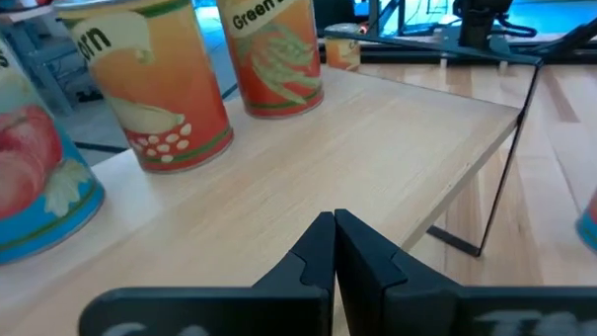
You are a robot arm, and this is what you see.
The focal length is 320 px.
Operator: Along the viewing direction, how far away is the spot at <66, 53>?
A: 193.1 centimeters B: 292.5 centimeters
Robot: B
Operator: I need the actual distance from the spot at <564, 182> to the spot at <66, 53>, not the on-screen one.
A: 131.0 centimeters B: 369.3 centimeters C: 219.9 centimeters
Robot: B
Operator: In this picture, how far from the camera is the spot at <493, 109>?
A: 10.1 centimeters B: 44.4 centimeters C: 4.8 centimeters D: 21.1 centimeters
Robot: D
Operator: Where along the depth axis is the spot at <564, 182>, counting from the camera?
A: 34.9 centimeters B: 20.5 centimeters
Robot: A
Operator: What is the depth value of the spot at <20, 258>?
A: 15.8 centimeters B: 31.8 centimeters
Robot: A
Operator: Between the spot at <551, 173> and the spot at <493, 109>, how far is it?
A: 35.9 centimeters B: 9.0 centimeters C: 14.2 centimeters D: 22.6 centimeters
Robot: D
